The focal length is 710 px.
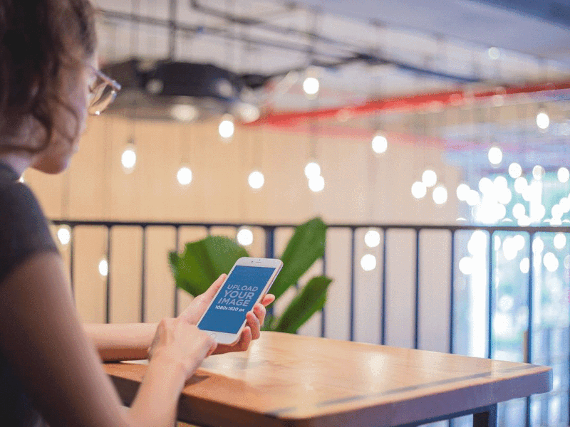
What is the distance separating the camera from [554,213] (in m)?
12.1

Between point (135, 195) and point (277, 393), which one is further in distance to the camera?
point (135, 195)

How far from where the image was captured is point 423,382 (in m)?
1.10

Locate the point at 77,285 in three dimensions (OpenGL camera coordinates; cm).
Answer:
(-246, -85, -837)

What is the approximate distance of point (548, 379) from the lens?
1218 mm

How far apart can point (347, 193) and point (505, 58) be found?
3.76 meters

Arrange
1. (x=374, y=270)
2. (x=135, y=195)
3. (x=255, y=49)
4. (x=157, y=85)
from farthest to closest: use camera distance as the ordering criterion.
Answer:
(x=374, y=270)
(x=135, y=195)
(x=255, y=49)
(x=157, y=85)

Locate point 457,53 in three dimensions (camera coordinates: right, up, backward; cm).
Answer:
(189, 175, -775)

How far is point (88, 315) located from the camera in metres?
8.59

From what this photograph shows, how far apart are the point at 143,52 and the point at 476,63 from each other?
3.80 metres

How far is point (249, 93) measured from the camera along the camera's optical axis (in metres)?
4.30

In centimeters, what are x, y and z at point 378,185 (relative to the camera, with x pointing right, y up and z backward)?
(149, 45, -1126)

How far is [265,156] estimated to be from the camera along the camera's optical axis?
32.6 feet

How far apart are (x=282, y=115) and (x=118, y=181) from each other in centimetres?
227

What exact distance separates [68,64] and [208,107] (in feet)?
9.41

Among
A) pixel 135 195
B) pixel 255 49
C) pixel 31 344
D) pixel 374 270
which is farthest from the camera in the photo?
pixel 374 270

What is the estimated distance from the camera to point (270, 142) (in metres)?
9.97

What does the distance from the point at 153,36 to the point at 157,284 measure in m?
3.29

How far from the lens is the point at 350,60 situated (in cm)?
536

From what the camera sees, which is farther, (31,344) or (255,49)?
(255,49)

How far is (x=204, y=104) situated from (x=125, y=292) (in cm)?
548

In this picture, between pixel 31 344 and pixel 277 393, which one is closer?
pixel 31 344

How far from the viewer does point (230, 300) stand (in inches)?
49.1
